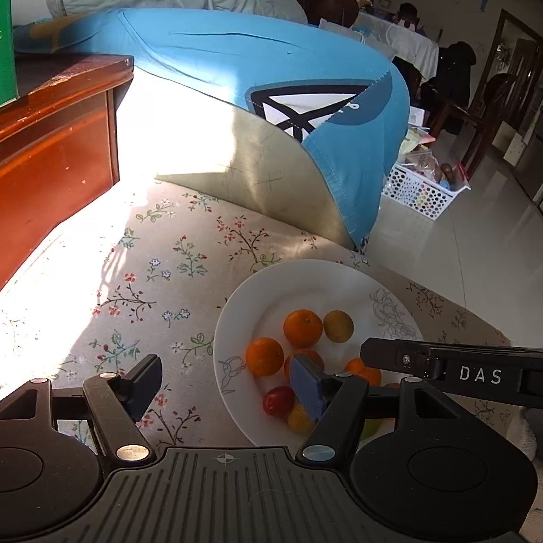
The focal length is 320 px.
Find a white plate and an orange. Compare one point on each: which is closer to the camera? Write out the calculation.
White plate: at (319, 286), depth ~ 29.7 cm
Orange: at (302, 327), depth ~ 24.7 cm
Compare the depths: 24.7 < 29.7
Closer: orange
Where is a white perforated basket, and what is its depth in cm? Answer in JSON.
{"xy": [407, 186], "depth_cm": 101.8}
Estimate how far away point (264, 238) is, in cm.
33.3
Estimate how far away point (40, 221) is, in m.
0.285
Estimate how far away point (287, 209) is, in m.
0.343
